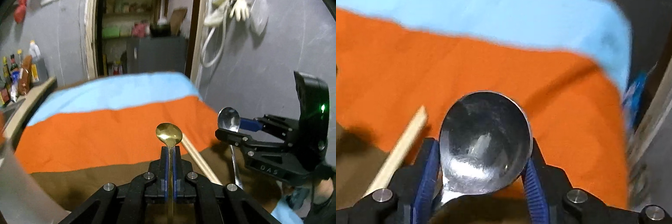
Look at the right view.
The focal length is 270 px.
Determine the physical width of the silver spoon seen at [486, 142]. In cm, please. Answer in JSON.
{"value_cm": 3.9}
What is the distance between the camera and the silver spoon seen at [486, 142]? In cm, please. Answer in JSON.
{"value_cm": 11.0}
